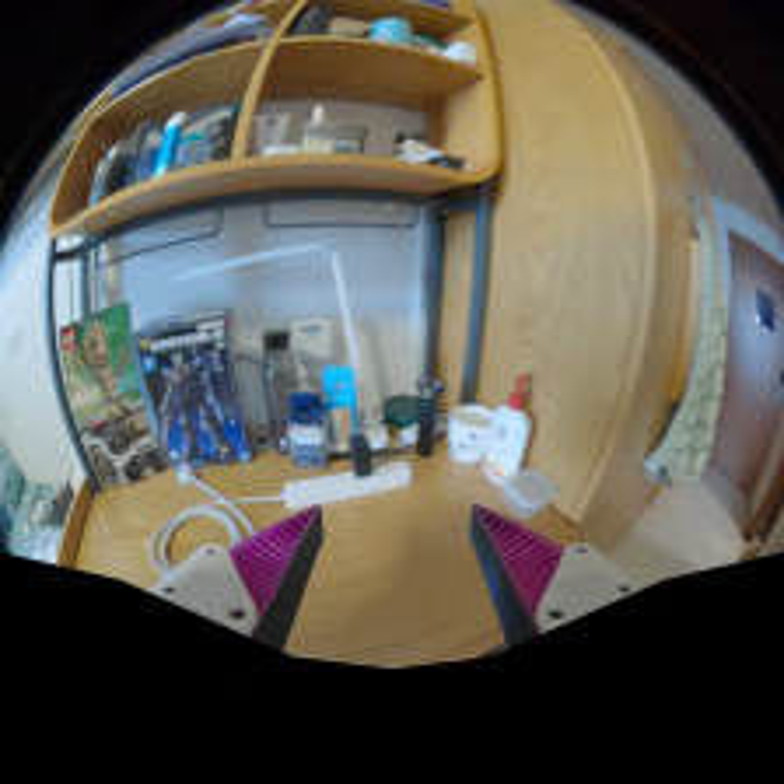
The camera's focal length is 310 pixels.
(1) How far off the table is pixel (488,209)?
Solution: around 19.4 inches
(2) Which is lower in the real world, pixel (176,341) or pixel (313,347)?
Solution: pixel (313,347)
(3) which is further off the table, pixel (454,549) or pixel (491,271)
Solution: pixel (491,271)
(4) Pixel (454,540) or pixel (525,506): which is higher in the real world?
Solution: pixel (525,506)
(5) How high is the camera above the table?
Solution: around 14.9 inches
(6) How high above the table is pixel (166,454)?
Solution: around 1.6 inches
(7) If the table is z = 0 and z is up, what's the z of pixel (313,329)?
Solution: around 9.1 inches
